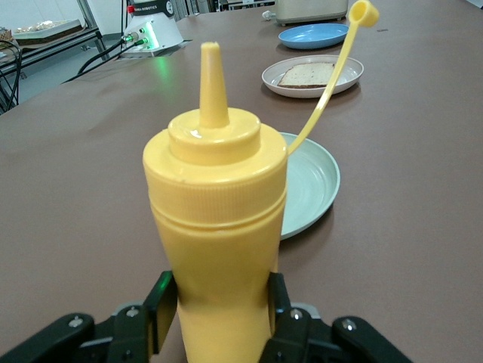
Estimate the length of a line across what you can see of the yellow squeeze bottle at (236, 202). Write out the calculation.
Real span: about 5.1 cm
Edge pixels: (150, 202), (284, 202)
Apparent span = 284 - 150 = 134 px
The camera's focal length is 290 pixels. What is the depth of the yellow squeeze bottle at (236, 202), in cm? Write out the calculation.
Distance = focal length * real span / apparent span = 290 * 5.1 / 134 = 11.0 cm
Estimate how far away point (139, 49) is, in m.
0.98
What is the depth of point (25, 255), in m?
0.32
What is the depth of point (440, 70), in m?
0.56
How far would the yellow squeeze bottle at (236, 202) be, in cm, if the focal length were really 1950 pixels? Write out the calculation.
Distance = focal length * real span / apparent span = 1950 * 5.1 / 134 = 74.2 cm
